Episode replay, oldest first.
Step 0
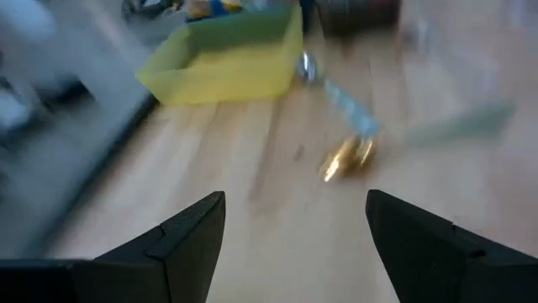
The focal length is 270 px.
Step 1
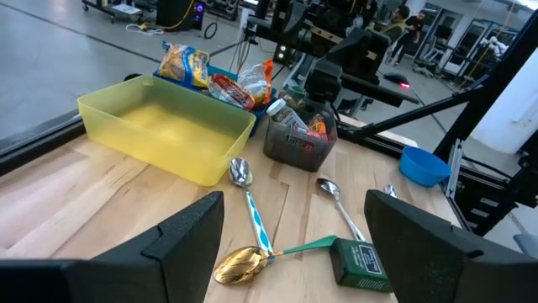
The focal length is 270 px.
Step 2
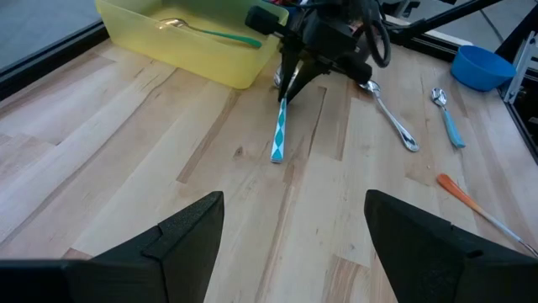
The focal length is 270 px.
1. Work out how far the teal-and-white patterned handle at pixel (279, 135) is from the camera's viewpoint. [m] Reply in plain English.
The scene depth at the teal-and-white patterned handle at pixel (279, 135) is 0.35 m.
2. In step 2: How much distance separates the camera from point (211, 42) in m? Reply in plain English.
From the lens, point (211, 42) is about 0.37 m away.
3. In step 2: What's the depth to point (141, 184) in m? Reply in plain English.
Measured from the camera, point (141, 184) is 0.28 m away.
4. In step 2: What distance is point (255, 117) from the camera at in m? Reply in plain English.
As far as I can tell, point (255, 117) is 0.38 m from the camera.
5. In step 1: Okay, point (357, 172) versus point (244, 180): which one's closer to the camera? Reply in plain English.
In the comparison between point (357, 172) and point (244, 180), the closer to the camera is point (244, 180).
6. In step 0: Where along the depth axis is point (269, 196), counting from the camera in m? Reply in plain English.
In camera coordinates, point (269, 196) has a depth of 0.29 m.
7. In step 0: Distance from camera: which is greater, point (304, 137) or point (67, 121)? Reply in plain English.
Looking at point (304, 137) and point (67, 121), the one further back is point (67, 121).
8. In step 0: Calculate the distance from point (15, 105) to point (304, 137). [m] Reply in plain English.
The segment joining point (15, 105) and point (304, 137) has a length of 3.39 m.
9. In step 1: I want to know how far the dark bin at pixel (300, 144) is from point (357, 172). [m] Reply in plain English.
The direct distance between the dark bin at pixel (300, 144) and point (357, 172) works out to 0.17 m.
